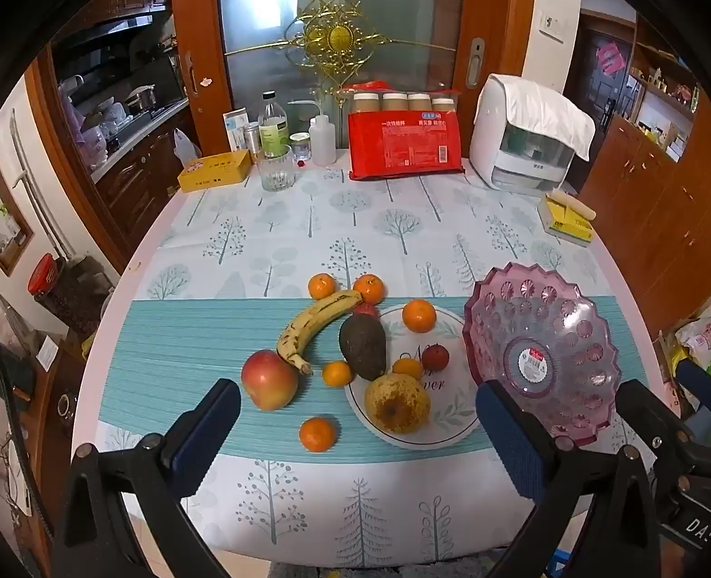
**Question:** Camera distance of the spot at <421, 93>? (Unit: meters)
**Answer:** 0.530 meters.

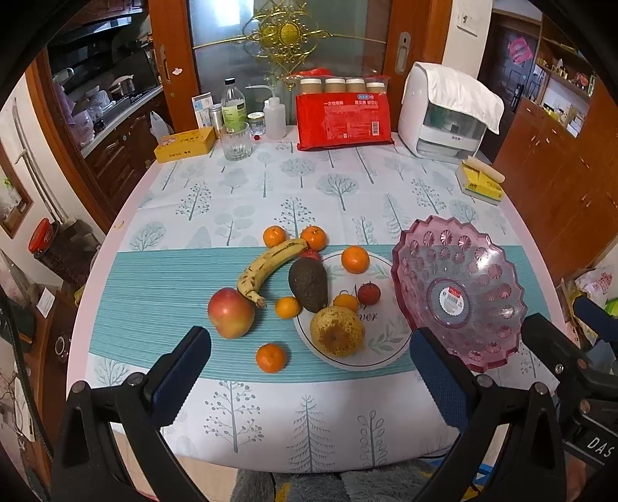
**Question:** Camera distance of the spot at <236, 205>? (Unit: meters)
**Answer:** 0.476 meters.

